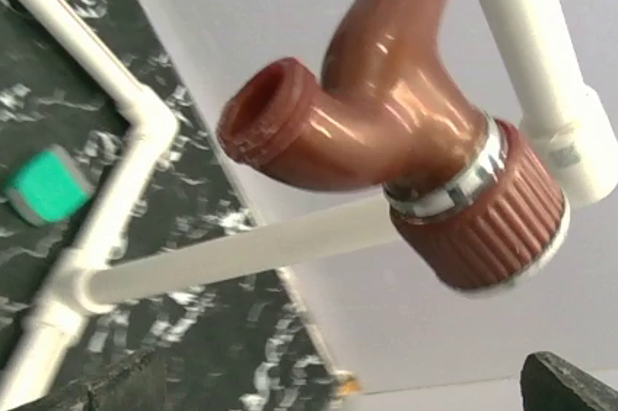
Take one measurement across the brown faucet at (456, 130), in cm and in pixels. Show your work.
Actual size: about 6.8 cm
Endpoints: (338, 26), (565, 225)
Size in pixels = sqrt((565 - 338)^2 + (225 - 26)^2) = 302 px
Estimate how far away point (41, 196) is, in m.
0.44
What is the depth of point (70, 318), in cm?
43.4
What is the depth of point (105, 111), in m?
0.53
